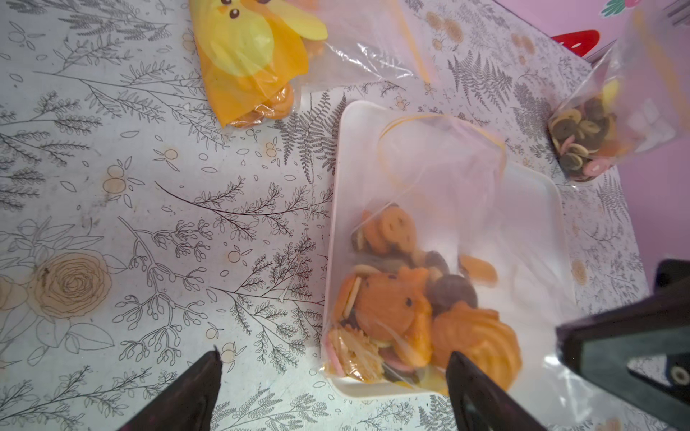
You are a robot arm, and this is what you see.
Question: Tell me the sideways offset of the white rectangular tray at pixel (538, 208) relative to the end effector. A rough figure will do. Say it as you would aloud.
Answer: Three hundred six millimetres right

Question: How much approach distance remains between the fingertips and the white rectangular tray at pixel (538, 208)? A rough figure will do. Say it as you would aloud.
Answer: Two hundred seventy-three millimetres

